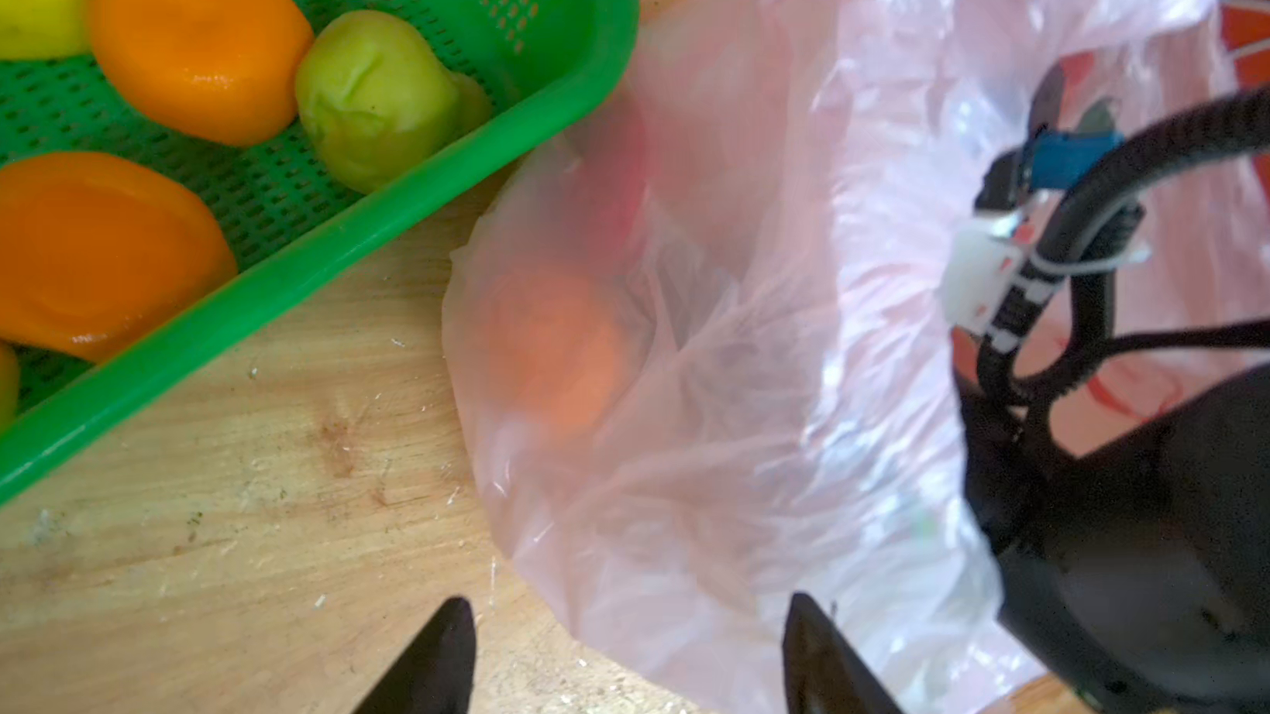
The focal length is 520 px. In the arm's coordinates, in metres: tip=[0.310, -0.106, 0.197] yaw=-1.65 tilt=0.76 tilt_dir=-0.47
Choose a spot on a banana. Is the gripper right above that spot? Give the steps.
Banana: at (21, 8)
Where the gripper would land: (495, 517)
Gap right in the picture ≈ -0.192 m
Gap up in the picture ≈ 0.186 m
Picture right, in the arm's axes = (cos(yaw), sin(yaw)) = (cos(-1.65), sin(-1.65)) = (-0.079, -0.997)
Picture up, in the arm's axes = (-sin(yaw), cos(yaw)) = (0.997, -0.079)
Move = gap right * picture right + gap up * picture up = -0.192 * (-0.079, -0.997) + 0.186 * (0.997, -0.079) = (0.201, 0.177) m
New position = tip + move = (0.310, -0.106) + (0.201, 0.177) = (0.511, 0.071) m
Distance to move = sqrt(0.201^2 + 0.177^2) = 0.268 m
Lined up (within 0.02 m)? 0.268 >= 0.02, so no
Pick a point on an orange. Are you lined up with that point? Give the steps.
Orange: at (202, 35)
Where the gripper would land: (495, 517)
Gap right in the picture ≈ -0.125 m
Gap up in the picture ≈ 0.176 m
Picture right, in the arm's axes = (cos(yaw), sin(yaw)) = (cos(-1.65), sin(-1.65)) = (-0.079, -0.997)
Picture up, in the arm's axes = (-sin(yaw), cos(yaw)) = (0.997, -0.079)
Move = gap right * picture right + gap up * picture up = -0.125 * (-0.079, -0.997) + 0.176 * (0.997, -0.079) = (0.185, 0.111) m
New position = tip + move = (0.310, -0.106) + (0.185, 0.111) = (0.495, 0.005) m
Distance to move = sqrt(0.185^2 + 0.111^2) = 0.216 m
Lined up (within 0.02 m)? 0.216 >= 0.02, so no
